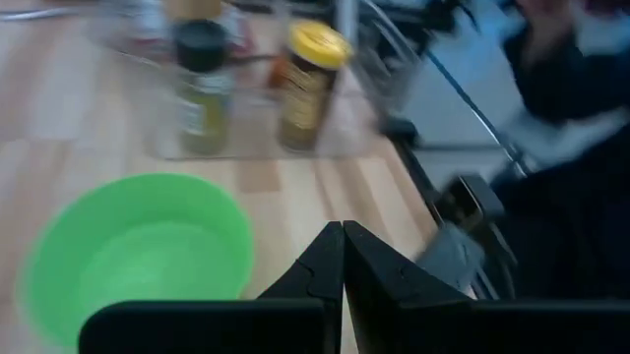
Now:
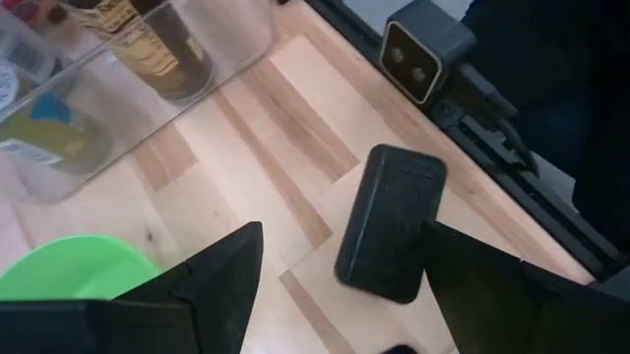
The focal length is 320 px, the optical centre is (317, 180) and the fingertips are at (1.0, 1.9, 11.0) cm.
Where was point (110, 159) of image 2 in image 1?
[220, 155]
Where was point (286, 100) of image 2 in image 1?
[358, 190]
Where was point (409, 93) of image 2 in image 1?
[444, 226]
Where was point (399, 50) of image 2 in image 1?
[453, 197]
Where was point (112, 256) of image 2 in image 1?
[203, 216]
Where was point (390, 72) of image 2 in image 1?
[437, 208]
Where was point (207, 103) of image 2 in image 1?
[305, 161]
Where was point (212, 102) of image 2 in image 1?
[309, 162]
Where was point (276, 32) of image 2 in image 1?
[368, 148]
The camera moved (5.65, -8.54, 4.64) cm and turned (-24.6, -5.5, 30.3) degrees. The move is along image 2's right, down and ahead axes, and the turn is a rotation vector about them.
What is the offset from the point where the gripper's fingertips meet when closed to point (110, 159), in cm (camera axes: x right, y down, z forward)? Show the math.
In image 1: (220, 155)
Lens distortion: small
Without the rotation = (220, 155) rotated by (24.6, 5.5, -30.3) degrees = (207, 64)
Shift in x = 207 − 110 = 97 px
Pixels from centre = 207 − 317 = -110 px
Depth = (focal length × move right − pixels from centre × move ahead) / shift = (320 × 5.65 − (-110) × 4.64) / 97 = (1808 − (-510.4)) / 97 = 2318.4 / 97 = 23.9 cm
Right of the camera ≈ -15.6 cm
Down from the camera ≈ -1.5 cm
Offset = (right, down, depth) − fingertips = (-15.6, -1.5, 23.9) − (1.0, 1.9, 11.0) = (-16.6, -3.4, 12.9) cm
Between the fingers? no
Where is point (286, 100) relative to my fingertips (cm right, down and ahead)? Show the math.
In image 1: (358, 190)
Lens distortion: small
Without the rotation = (358, 190) rotated by (24.6, 5.5, -30.3) degrees = (355, 17)
Shift in y = 17 − 100 = -83 px
Pixels from centre = 17 − 180 = -163 px
Depth = (focal length × move down − pixels from centre × move ahead) / shift = (320 × (-8.54) − (-163) × 4.64) / (-83) = (-2732.8 − (-756.32)) / (-83) = -1976.48 / (-83) = 23.8 cm
Right of the camera = (x − centre x) × depth / focal length = (286 − 317) × 23.8 / 320 = -2.3 cm
Down from the camera = (y − centre y) × depth / focal length = (100 − 180) × 23.8 / 320 = -6.0 cm
Offset = (right, down, depth) − fingertips = (-2.3, -6.0, 23.8) − (1.0, 1.9, 11.0) = (-3.3, -7.9, 12.8) cm
Between the fingers? no
